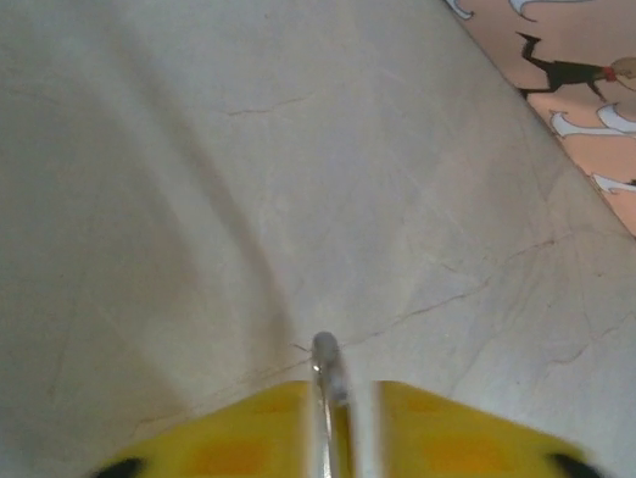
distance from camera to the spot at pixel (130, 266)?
It's roughly 0.081 meters from the lens.
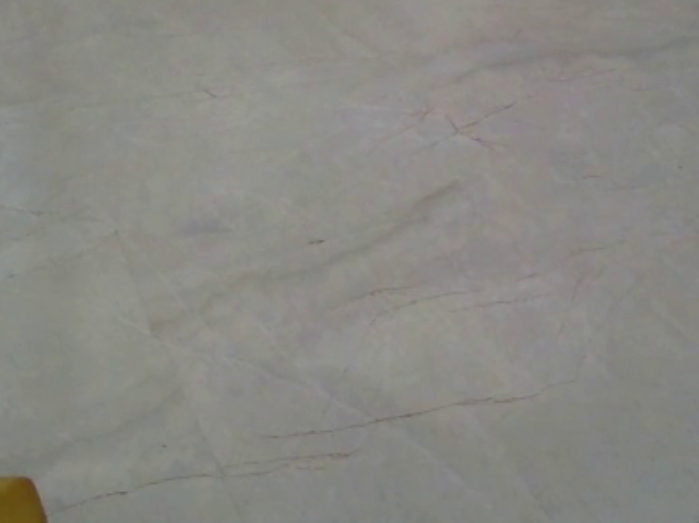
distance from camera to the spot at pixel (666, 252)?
It's roughly 0.190 meters from the lens.
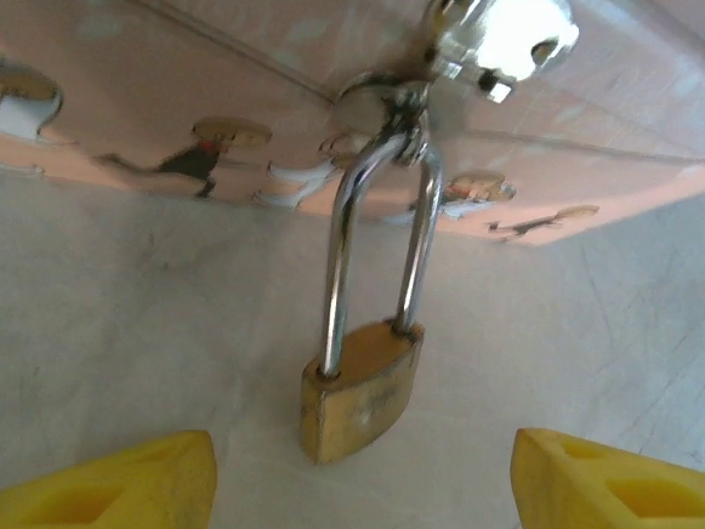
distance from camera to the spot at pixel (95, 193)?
It's roughly 0.100 meters from the lens.
